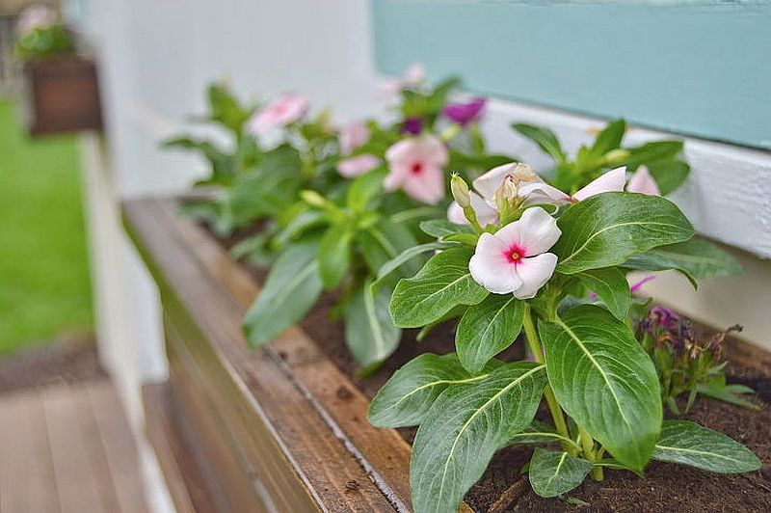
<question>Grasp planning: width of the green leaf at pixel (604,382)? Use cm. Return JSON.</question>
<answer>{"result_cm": 4.4}</answer>
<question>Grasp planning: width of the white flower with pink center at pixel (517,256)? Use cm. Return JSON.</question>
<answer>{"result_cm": 4.5}</answer>
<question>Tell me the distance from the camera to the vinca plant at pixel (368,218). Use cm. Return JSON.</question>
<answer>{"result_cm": 90.6}</answer>
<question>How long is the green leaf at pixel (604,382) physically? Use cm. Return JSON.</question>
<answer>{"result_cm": 7.5}</answer>
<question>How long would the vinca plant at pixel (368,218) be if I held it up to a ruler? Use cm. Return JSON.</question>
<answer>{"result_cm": 21.3}</answer>
